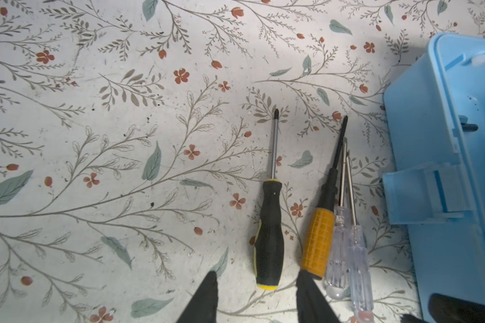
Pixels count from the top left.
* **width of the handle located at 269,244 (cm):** 2.1
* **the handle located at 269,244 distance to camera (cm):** 16.7
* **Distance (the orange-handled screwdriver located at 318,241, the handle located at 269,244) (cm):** 4.4
